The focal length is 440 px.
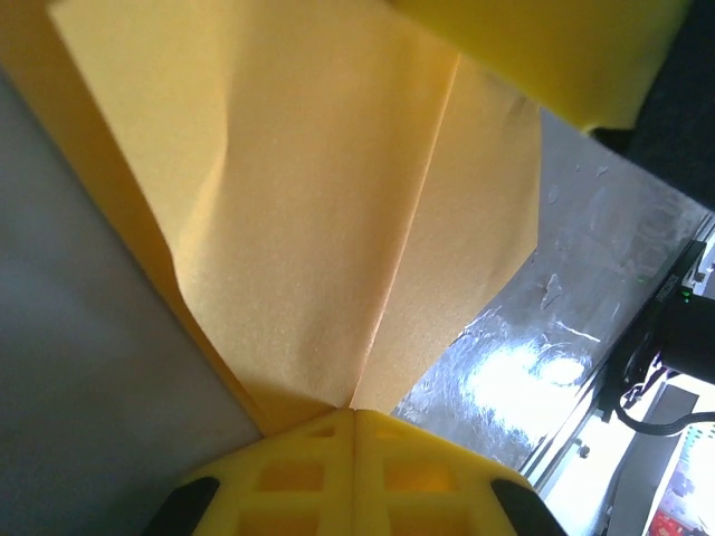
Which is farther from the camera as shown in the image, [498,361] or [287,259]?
[498,361]

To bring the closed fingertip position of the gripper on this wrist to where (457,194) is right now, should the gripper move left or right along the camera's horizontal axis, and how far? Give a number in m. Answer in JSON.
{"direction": "right", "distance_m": 0.023}

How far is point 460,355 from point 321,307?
0.06 meters

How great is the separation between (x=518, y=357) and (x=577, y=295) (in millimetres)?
49

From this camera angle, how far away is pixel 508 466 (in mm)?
197

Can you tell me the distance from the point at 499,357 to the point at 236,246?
0.11 metres

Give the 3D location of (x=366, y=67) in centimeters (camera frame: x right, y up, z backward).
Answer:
(0.3, 3.1, -6.7)

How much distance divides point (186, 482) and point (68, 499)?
0.01 metres

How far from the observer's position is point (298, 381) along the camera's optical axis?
79mm

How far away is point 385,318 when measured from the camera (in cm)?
9.3

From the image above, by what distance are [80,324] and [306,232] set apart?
0.03 m

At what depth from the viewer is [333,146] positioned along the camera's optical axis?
0.225 ft

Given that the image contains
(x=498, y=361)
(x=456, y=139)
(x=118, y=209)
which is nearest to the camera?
(x=118, y=209)

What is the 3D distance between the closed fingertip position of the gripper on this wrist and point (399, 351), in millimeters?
21

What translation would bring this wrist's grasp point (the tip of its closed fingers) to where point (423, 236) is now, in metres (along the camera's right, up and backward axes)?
(0.015, 0.042, 0.000)

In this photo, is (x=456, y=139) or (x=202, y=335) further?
(x=456, y=139)

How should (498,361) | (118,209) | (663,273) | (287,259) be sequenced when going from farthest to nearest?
1. (663,273)
2. (498,361)
3. (287,259)
4. (118,209)

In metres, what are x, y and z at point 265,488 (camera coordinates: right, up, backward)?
(-0.013, -0.034, -0.069)

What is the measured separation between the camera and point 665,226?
27.5cm

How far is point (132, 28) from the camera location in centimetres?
4.4

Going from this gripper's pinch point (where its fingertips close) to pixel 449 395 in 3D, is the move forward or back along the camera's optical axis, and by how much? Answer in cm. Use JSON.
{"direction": "forward", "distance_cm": 3.4}

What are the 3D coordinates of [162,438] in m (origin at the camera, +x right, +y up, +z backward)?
(-0.027, -0.024, -0.063)

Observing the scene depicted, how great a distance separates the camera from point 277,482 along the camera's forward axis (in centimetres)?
7.2

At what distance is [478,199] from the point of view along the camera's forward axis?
0.10 meters

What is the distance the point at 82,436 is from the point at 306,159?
48 millimetres

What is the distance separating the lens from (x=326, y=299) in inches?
3.10

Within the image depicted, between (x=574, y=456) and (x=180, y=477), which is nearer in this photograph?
(x=180, y=477)
